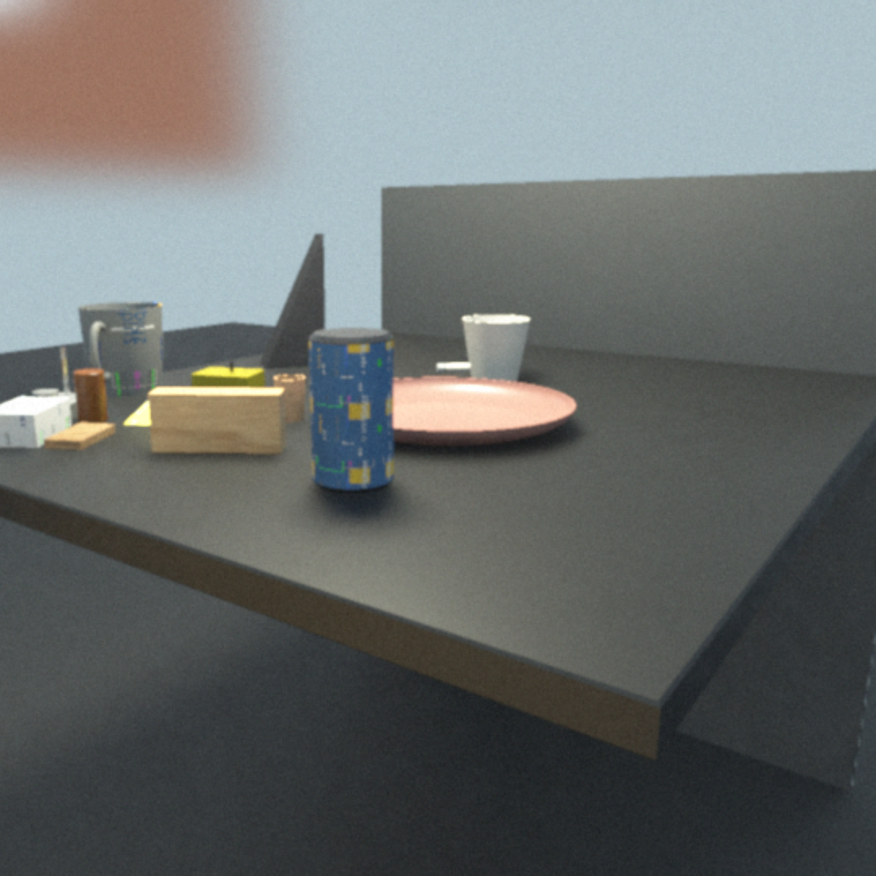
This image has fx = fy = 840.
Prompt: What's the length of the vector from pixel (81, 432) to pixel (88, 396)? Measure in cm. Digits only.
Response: 8

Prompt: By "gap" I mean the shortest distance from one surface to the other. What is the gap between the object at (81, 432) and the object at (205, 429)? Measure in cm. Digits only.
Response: 6

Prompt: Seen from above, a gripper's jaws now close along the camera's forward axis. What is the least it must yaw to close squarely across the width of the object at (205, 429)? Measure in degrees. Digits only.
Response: 0

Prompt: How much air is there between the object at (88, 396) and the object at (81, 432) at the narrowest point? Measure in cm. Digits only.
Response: 3

